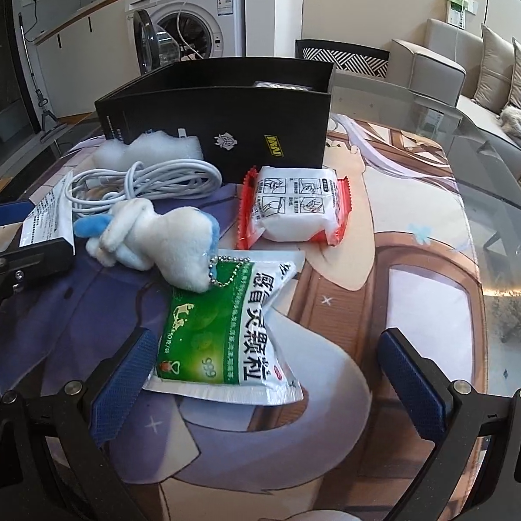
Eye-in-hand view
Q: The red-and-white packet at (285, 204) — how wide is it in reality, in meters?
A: About 0.067m
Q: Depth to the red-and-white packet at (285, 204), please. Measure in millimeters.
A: About 143mm
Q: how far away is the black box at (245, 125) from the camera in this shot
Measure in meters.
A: About 0.152m
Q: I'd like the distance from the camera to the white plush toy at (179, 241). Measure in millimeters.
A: About 112mm
